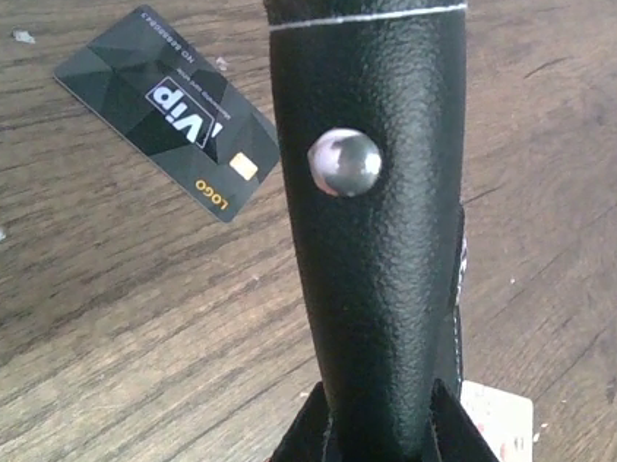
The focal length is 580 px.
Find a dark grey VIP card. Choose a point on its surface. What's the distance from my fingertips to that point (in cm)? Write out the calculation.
Where the fingertips would meet: pixel (382, 414), depth ≈ 9.5 cm
Dark grey VIP card: pixel (141, 76), depth ≈ 22.8 cm
Forward = object depth - fingertip depth = 22.8 - 9.5 = 13.3 cm
Right of the fingertips ≈ -9.6 cm
Down from the fingertips ≈ -8.6 cm
Straight-line distance = sqrt(forward^2 + right^2 + down^2) = sqrt(13.3^2 + (-9.6)^2 + (-8.6)^2) = 18.5 cm
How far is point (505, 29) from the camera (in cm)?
40.6
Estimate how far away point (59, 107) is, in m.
0.206
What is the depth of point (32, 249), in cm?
18.8
